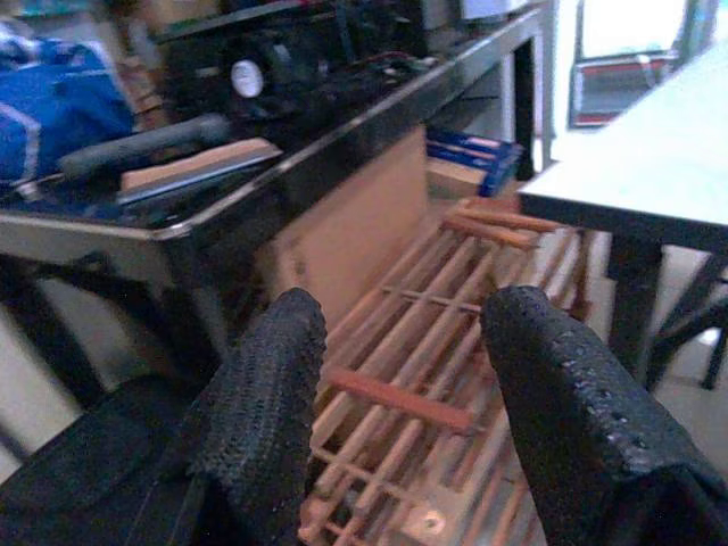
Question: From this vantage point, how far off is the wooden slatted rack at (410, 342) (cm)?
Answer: approx. 56.4 centimeters

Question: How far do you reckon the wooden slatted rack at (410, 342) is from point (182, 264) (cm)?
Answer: approx. 28.0 centimeters

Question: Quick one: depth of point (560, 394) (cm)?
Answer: approx. 6.7 centimeters

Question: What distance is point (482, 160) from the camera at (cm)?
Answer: approx. 94.2 centimeters

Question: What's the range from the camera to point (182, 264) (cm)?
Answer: approx. 41.4 centimeters

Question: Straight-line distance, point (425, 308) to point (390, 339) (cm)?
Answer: approx. 7.5 centimeters

